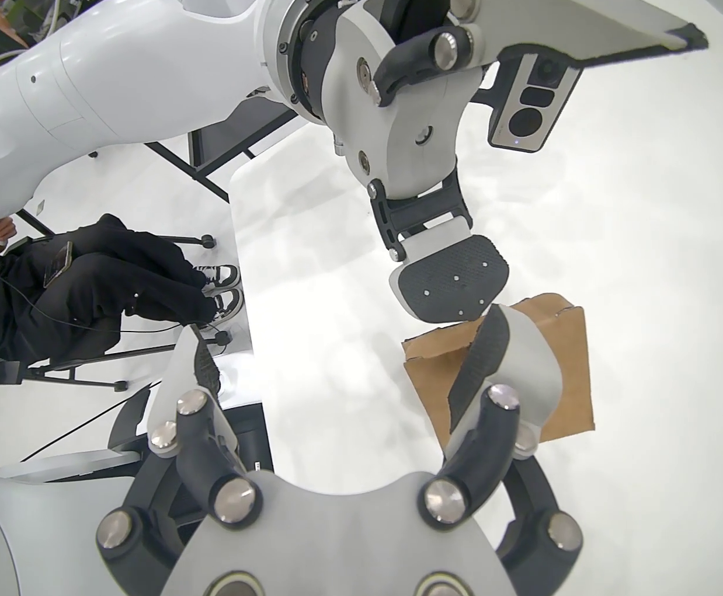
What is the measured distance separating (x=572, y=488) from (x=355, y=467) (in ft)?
0.583

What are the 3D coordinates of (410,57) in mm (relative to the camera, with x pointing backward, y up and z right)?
(-77, 69, 14)

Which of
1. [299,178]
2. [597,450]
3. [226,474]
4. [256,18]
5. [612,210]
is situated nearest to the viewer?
[226,474]

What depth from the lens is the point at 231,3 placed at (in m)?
0.167

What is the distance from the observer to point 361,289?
0.302 meters

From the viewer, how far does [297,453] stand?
0.287 meters

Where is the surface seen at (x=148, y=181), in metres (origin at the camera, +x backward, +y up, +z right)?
(-1.382, 0.601, -1.120)

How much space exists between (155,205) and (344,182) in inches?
56.41

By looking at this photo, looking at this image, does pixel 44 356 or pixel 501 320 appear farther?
pixel 44 356

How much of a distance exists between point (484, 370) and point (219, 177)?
4.802ft

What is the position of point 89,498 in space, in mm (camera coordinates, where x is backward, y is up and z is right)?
(-310, -245, -331)

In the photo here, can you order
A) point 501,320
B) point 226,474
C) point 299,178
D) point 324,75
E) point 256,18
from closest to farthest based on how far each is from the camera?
1. point 226,474
2. point 501,320
3. point 324,75
4. point 256,18
5. point 299,178

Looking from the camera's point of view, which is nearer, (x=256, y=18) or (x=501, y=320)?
(x=501, y=320)

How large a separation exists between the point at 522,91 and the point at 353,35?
0.111 meters

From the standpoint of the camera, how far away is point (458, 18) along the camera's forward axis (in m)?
0.069

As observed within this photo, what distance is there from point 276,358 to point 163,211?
1383 mm

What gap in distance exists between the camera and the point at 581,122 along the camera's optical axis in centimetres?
26.3

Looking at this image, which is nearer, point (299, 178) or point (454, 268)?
point (454, 268)

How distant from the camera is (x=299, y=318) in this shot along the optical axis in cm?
31.9

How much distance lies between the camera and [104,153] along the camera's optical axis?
1565 mm

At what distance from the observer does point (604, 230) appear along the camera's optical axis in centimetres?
24.0

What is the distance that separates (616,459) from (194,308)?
0.985 m

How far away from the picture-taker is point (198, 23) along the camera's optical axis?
0.144 metres
